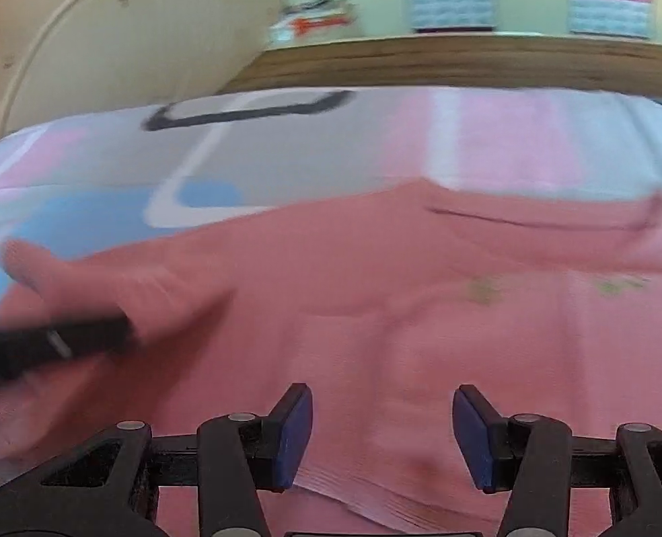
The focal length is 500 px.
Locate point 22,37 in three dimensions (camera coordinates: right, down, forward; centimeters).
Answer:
(-71.5, -51.6, 89.3)

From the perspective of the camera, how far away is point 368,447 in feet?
0.650

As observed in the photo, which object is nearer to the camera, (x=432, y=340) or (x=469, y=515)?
(x=469, y=515)

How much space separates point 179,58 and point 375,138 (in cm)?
131.7

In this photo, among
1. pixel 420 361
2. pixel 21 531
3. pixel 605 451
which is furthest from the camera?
pixel 420 361

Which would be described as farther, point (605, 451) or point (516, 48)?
point (516, 48)

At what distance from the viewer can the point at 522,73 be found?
137.1 cm

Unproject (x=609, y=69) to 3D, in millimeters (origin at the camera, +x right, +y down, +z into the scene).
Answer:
(865, -640, 1319)

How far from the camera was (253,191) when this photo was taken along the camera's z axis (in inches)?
15.08

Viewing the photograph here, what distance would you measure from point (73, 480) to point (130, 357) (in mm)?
205

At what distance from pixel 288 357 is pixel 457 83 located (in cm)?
134.4

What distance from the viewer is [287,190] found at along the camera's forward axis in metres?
0.376

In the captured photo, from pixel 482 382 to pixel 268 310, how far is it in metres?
0.122

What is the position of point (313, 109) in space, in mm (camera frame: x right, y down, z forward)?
(-19, -157, 478)

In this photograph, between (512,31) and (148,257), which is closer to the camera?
(148,257)

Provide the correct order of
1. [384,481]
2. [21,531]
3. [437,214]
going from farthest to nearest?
1. [437,214]
2. [384,481]
3. [21,531]

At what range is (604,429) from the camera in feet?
0.568

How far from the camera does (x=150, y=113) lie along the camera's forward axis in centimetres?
57.3

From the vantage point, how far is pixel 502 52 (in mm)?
1540

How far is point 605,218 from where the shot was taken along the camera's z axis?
0.911ft

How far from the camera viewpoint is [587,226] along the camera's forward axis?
27.7 cm

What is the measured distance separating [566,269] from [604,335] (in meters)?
0.052

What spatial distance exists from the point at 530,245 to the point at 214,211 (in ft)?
0.750
